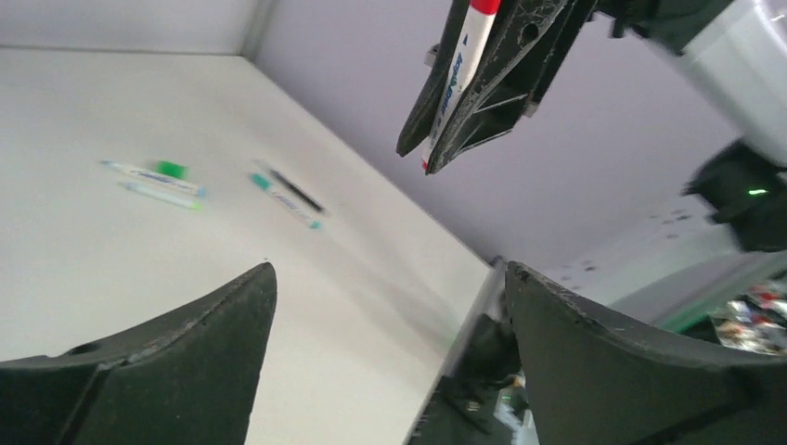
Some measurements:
- Looking at this frame, should the TCP go left to align with the thin white red-ended pen at (476,37)?
A. No B. Yes
- A. No
- Along the gripper's pointing direction, would the thin white red-ended pen at (476,37) lie beyond a 0.045 m advance?
A. No B. Yes
- B. Yes
